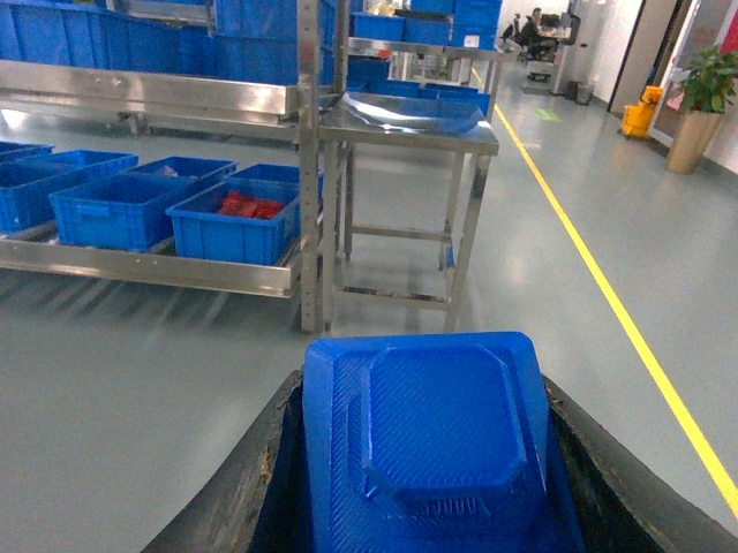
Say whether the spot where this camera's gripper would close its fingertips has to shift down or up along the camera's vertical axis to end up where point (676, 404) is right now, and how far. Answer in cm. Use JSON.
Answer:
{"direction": "down", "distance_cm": 39.1}

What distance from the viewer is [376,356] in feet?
0.261

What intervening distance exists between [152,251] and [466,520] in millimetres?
1658

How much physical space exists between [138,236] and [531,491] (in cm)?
166.5

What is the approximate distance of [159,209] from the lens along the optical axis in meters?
1.580

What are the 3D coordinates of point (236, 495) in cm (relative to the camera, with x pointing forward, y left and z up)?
(6.2, 1.9, -2.8)

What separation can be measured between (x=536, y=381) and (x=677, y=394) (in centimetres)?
193.9

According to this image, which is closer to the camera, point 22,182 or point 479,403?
point 479,403

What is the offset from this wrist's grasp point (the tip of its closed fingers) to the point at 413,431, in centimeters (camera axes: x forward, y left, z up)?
(-2.8, 0.4, 0.0)

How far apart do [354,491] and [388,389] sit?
0.053 ft

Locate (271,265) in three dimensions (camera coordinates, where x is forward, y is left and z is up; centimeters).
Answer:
(152.4, 35.6, 7.2)

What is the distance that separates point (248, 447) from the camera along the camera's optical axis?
6.9 cm

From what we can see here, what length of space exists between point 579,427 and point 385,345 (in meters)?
0.034

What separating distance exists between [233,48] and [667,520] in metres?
1.876

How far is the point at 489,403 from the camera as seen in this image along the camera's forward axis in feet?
0.252

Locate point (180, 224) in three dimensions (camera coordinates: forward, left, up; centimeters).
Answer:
(146.8, 63.1, 20.0)

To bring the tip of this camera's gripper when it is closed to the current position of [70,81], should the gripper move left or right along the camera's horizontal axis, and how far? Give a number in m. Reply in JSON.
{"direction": "left", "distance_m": 0.827}

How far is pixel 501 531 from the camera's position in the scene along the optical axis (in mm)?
74

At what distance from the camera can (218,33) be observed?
60.94 inches

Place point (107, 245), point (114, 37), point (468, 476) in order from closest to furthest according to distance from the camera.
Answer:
point (468, 476), point (114, 37), point (107, 245)

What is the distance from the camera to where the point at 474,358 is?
0.264ft

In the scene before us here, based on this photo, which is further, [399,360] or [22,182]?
[22,182]

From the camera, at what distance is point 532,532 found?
0.248 ft

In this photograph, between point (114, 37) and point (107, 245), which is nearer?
point (114, 37)

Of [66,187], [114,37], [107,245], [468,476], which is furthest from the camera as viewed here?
[66,187]

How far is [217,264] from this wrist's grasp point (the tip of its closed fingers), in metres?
1.501

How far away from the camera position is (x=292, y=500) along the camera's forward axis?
3.10 inches
